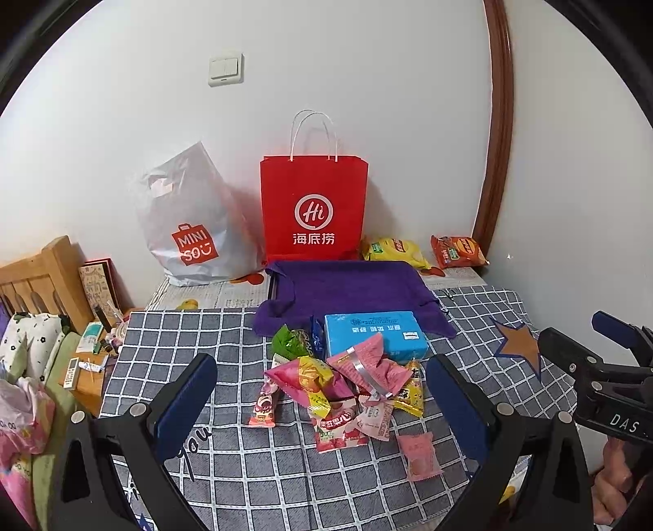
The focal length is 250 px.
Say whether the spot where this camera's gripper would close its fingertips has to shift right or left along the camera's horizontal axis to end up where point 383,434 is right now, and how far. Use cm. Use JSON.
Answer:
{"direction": "right", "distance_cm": 7.8}

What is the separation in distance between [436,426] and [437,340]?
0.606 ft

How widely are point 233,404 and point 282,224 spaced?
0.39 m

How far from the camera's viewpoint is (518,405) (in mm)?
287

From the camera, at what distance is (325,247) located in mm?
589

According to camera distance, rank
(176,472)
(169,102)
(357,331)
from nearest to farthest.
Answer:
(176,472)
(357,331)
(169,102)

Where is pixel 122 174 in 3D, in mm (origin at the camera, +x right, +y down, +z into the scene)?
(-564, -308, 490)

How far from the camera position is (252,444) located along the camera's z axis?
0.26 meters

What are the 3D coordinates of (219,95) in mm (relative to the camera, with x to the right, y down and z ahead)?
(-247, -455, 444)

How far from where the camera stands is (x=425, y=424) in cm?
29.1

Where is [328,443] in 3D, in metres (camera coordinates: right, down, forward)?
(0.008, 0.198, 0.266)

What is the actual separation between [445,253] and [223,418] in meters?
0.69

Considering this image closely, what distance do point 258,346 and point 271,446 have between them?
184 millimetres

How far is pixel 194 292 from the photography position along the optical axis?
0.53 metres

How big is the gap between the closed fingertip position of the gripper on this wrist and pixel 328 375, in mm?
194

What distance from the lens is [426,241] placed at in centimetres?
74.8

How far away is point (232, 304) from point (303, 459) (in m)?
0.34

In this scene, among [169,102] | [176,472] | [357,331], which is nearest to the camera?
[176,472]

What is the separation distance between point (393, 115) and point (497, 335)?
0.59 m

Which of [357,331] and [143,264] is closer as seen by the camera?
[357,331]

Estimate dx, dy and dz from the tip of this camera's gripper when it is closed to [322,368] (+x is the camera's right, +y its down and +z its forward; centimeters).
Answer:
(0.1, 7.4, 17.9)

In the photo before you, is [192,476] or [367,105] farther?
[367,105]

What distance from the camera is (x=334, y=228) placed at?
1.850ft

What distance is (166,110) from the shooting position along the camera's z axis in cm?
43.0

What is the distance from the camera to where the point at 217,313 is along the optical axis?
0.46m

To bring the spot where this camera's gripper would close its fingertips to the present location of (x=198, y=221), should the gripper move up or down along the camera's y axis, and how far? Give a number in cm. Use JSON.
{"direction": "up", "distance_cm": 16.1}

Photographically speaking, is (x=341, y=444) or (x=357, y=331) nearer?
(x=341, y=444)
